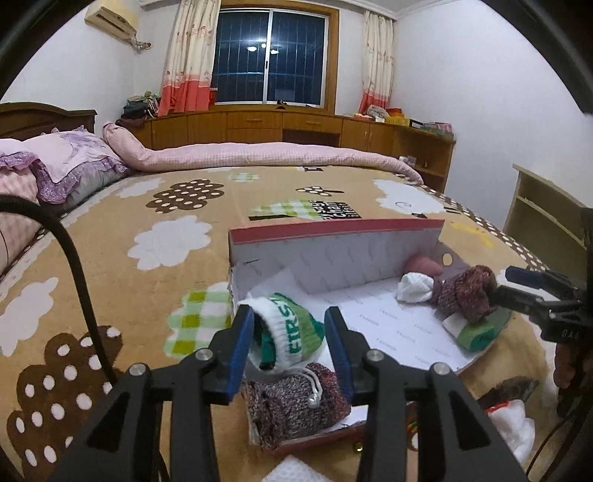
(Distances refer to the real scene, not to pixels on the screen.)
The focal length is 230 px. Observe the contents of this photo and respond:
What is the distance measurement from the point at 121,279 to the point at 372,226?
0.340 metres

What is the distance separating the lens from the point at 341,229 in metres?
0.221

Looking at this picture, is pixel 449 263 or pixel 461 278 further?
pixel 449 263

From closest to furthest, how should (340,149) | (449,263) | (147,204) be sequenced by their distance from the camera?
(449,263), (147,204), (340,149)

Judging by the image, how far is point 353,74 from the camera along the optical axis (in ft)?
6.456

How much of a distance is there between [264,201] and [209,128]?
1.787 meters

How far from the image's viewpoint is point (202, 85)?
67.38 inches

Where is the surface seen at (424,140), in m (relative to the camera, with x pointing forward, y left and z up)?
(1.675, -1.314, 1.083)

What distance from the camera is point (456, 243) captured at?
1.270 feet

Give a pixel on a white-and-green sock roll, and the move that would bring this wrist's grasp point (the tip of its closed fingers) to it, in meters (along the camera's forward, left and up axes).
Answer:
(287, 334), offset (0.006, -0.001, -0.015)

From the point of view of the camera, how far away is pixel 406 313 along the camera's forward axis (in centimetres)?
22.6

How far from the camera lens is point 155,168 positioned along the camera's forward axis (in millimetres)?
811

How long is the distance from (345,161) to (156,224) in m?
0.832

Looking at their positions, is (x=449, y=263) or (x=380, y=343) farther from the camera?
(x=449, y=263)

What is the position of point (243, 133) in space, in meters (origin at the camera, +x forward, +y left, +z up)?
(1.886, 0.399, 1.127)

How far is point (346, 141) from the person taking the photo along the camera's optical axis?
2029 mm

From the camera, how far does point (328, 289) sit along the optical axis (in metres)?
0.259

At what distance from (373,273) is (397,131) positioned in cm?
211.4
